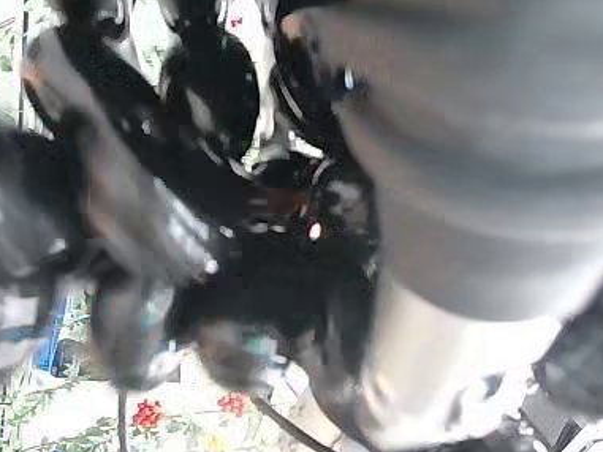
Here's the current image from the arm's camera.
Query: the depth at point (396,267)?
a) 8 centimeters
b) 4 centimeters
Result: a)
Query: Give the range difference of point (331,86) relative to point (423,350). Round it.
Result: 4 centimeters.
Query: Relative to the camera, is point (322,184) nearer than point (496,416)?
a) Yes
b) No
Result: b)
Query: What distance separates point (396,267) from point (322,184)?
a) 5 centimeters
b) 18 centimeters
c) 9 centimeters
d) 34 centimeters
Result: a)
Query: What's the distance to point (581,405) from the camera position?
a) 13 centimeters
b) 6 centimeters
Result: a)
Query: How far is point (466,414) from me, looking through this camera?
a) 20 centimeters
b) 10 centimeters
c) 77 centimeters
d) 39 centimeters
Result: b)
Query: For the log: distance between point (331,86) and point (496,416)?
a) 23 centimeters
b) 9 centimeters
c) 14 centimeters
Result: b)
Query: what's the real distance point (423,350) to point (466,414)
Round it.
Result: 2 centimeters.
